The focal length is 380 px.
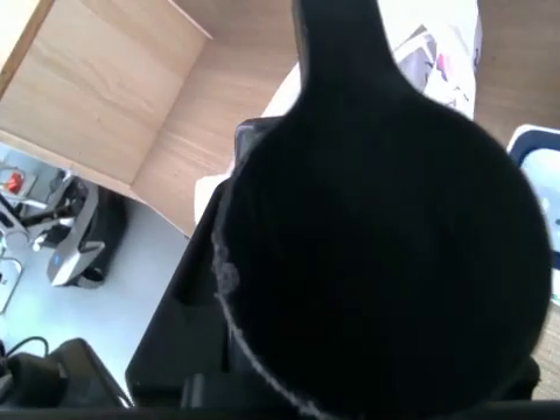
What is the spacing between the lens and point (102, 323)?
1.698 m

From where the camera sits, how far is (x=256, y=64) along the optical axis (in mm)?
600

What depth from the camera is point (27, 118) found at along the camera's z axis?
1.856ft

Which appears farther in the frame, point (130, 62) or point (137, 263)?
point (137, 263)

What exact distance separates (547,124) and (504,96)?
49mm

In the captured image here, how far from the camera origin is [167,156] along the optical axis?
654 mm

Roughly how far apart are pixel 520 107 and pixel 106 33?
589mm

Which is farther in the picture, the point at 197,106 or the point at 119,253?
the point at 119,253

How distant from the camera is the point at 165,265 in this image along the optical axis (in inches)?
63.57

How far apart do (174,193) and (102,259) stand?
1383 mm

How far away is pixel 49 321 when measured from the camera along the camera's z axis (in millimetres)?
1937

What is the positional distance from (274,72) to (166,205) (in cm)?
26.4

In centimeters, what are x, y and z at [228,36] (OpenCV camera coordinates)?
(-9.3, -31.2, 67.6)

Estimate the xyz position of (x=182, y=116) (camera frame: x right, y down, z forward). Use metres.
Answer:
(-0.171, -0.166, 0.661)

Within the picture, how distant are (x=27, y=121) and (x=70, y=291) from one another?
1.635 meters

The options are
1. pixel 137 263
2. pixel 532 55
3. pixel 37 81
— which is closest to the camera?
pixel 532 55

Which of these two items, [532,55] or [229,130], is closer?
[532,55]

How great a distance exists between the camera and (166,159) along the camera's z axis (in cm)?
65.1

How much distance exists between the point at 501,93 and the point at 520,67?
1.26 inches

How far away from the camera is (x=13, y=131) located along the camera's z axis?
0.559 meters

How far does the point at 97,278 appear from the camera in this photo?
1.778 meters

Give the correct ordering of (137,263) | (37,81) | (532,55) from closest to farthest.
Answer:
(532,55)
(37,81)
(137,263)

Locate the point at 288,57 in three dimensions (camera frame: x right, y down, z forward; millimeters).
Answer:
(13, -227, 563)
